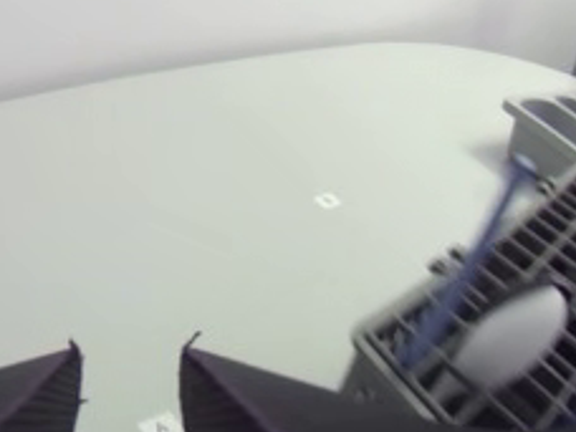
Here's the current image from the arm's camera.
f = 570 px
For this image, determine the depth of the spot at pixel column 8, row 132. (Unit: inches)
approx. 17.2 in

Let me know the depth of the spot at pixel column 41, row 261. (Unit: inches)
approx. 12.7 in

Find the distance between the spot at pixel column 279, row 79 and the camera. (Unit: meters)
approx. 0.617 m

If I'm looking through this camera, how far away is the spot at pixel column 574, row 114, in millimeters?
approx. 559 mm

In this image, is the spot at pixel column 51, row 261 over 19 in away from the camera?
nope

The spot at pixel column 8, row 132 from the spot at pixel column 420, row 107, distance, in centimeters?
approx. 43.3 cm

